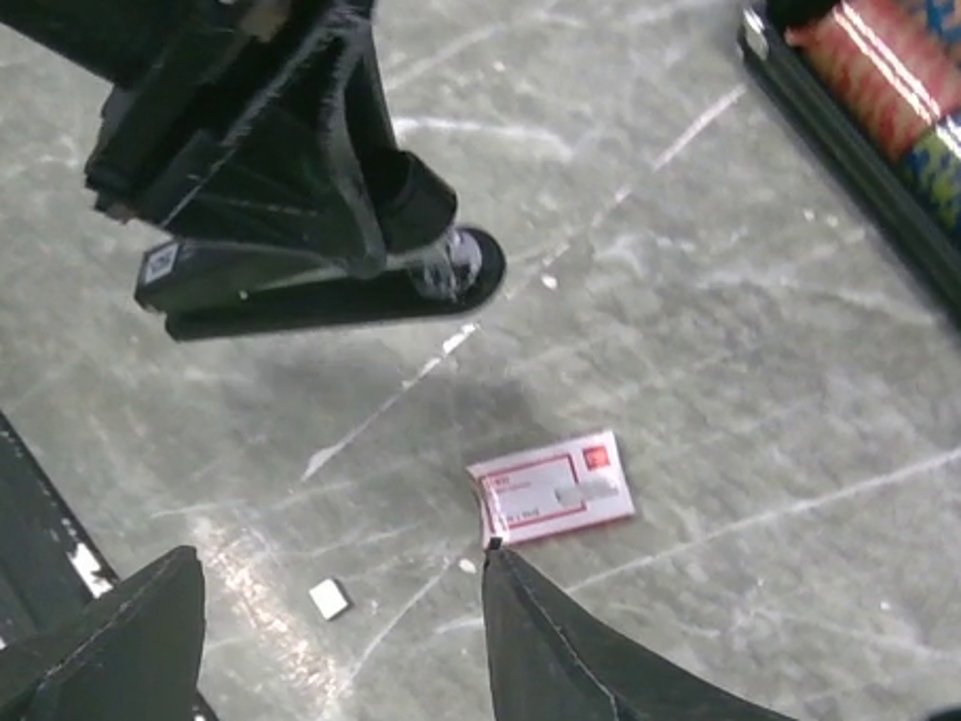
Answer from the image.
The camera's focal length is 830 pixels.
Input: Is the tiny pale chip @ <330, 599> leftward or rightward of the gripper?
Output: Left.
